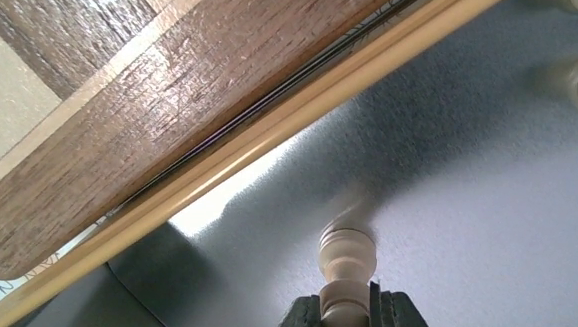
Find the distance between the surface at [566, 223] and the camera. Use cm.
Approximately 11.1 centimeters.
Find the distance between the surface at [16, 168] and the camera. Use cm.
Approximately 10.8 centimeters.
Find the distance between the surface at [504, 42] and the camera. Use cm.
Approximately 9.7 centimeters.
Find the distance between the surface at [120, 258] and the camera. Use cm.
Approximately 13.8 centimeters.
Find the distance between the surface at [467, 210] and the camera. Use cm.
Approximately 11.5 centimeters.
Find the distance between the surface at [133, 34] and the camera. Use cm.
Approximately 9.0 centimeters.
